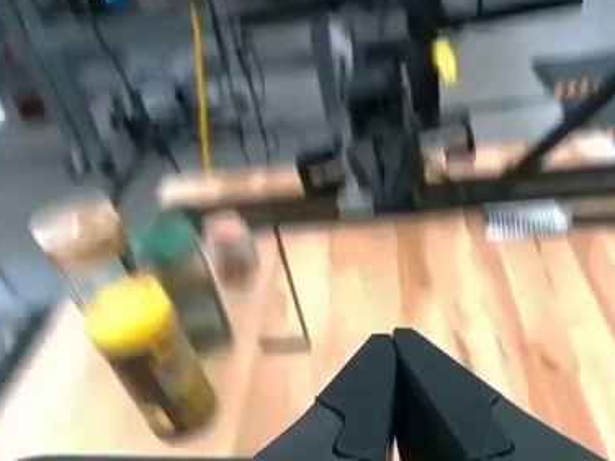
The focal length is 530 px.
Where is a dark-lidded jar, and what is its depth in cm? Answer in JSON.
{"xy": [169, 255], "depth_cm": 35.4}
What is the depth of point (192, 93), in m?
2.89
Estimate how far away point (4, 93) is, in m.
2.81
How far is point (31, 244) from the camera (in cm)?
227.3
